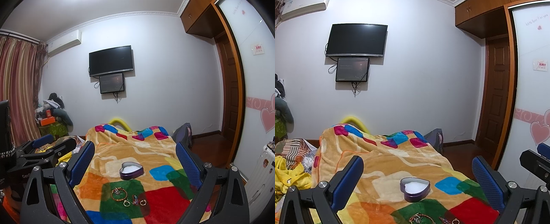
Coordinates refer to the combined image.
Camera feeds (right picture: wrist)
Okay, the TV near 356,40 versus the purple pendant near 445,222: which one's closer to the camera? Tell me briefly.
Closer: the purple pendant

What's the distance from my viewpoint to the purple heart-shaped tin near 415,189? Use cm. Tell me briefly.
It's roughly 36.5 centimetres from the lens.

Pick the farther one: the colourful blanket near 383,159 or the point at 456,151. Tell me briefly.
Probably the point at 456,151.

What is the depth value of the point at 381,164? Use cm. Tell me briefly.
About 50.1 centimetres.

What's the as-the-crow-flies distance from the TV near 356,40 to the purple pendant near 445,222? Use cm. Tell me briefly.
Straight line: 172.8 centimetres.

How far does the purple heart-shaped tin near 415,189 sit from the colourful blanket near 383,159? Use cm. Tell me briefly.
Somewhere around 21.8 centimetres.

